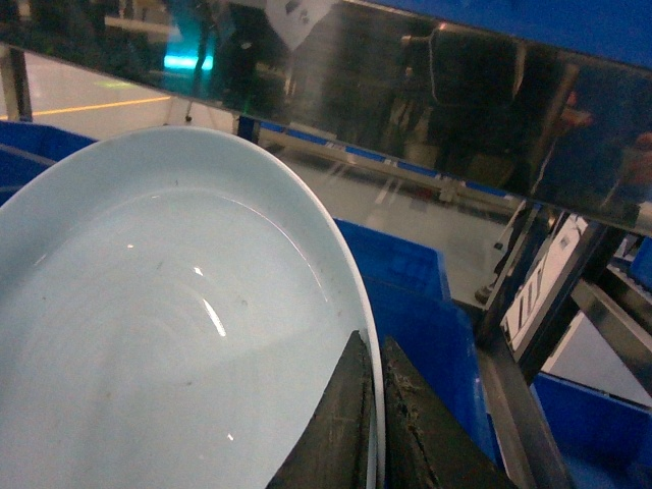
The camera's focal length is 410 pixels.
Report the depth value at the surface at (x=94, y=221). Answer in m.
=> 0.150 metres
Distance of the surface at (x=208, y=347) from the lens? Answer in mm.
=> 124 millimetres
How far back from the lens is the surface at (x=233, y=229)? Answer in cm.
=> 13.2 centimetres
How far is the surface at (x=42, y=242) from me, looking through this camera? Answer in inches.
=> 5.9 inches
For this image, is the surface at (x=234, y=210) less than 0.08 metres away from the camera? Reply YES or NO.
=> NO
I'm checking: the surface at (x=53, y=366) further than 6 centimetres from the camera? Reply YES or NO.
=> YES
